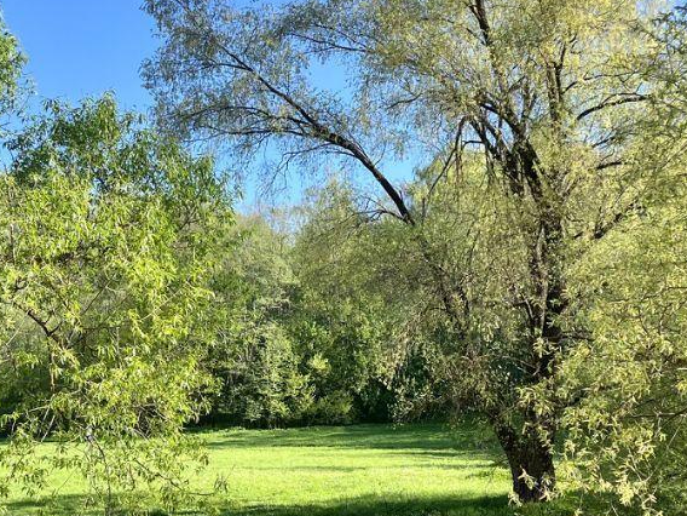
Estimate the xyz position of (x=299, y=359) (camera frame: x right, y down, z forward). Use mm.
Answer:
(-2436, 5581, 60180)

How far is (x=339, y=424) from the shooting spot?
60802mm

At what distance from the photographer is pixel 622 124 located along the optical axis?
20097 millimetres

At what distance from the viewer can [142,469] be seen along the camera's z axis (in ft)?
37.2

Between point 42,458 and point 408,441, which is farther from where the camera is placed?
point 408,441

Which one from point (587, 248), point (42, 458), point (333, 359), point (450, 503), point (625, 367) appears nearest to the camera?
point (625, 367)

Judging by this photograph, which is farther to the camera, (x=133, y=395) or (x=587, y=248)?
(x=587, y=248)

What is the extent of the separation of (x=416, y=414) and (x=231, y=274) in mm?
5694

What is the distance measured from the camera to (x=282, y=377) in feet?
193

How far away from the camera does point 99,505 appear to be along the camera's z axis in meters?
12.1

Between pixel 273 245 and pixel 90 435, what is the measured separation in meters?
58.6

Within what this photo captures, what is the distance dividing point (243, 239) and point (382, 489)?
537 inches

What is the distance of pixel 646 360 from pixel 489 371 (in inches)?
398

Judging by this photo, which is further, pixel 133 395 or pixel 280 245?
pixel 280 245

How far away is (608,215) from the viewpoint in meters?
19.1

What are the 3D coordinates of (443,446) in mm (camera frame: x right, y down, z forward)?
(4137, 7822, 45293)

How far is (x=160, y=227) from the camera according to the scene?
11802 millimetres

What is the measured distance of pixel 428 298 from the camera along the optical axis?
821 inches

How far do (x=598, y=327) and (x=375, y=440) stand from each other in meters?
37.3

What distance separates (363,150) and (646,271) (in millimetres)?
10042

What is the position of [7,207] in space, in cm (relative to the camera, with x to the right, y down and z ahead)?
(-361, -53, 1179)

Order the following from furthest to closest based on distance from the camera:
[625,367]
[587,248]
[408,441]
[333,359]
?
[333,359], [408,441], [587,248], [625,367]

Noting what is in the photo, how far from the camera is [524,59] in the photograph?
65.1ft
